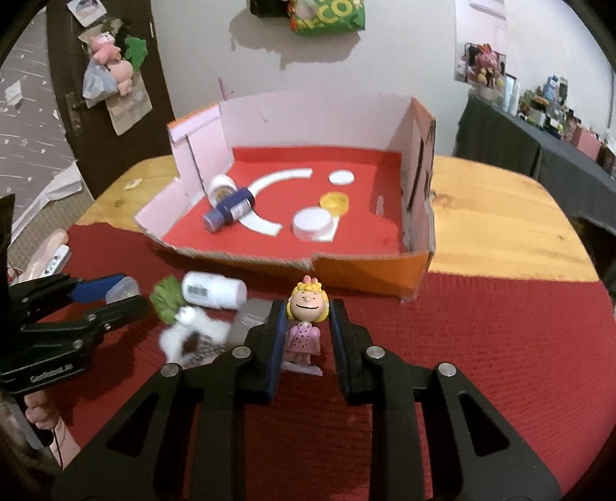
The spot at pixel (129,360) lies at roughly 5 in from the camera.
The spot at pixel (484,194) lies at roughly 11 in from the camera.
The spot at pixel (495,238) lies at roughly 8 in from the camera.
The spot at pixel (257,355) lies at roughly 3 in from the camera.
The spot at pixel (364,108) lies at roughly 10 in from the camera.
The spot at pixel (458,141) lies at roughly 38 in from the camera.
